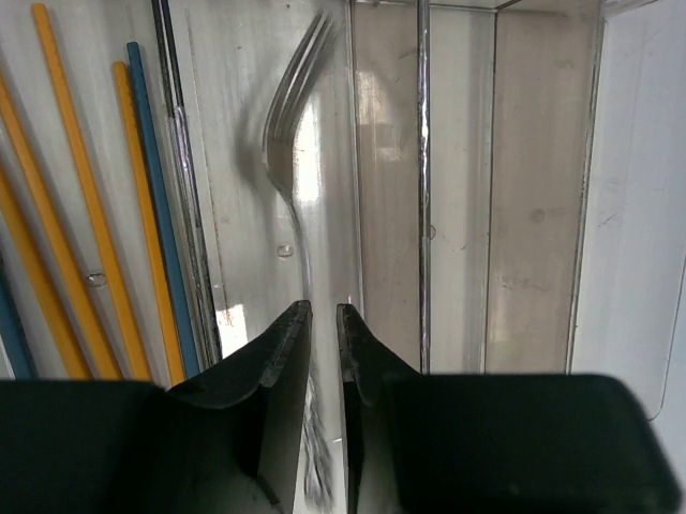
Input: If the image were rotated 90 degrees clockwise, would the chopstick at pixel (105, 245) be above or below the silver fork at pixel (308, 61)?
Output: Above
Input: If your gaze crosses the photo side to side and lands on the silver fork at pixel (308, 61) earlier than the chopstick at pixel (105, 245), which edge is it heading toward, right or left?
Output: Left
